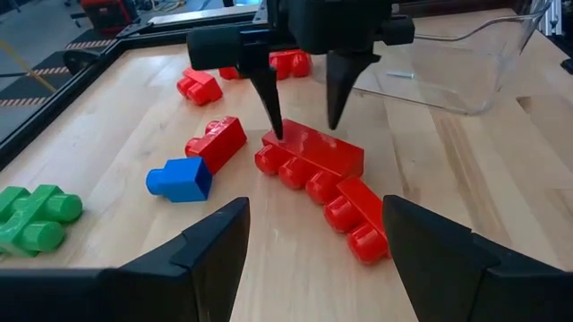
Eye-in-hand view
(1) When adding a border on one side to centre the small blue block @ column 180, row 182, which side gets the border, right or left?
Solution: left
(2) Interpolating halfway from the small blue block @ column 180, row 182 toward the long red block @ column 313, row 159, is the new point to the left or right of where you started?
Solution: right
(3) In which direction, rightward or leftward from the camera, would a sideways sweep of the long red block @ column 313, row 159 bring it into contact with the studded green block @ column 34, row 214?
Solution: leftward
(4) In a NumPy image array indexed as img[row, col] with row 0 at the top, is the row index of the studded green block @ column 34, row 214 smaller than that of the long red block @ column 313, row 159?
Solution: no
(5) Plotting raw top-origin pixel (x, y) centers on a standard y-up chart, which point sits nearer the chart's top, the long red block @ column 313, row 159 or the studded green block @ column 34, row 214?
Solution: the studded green block
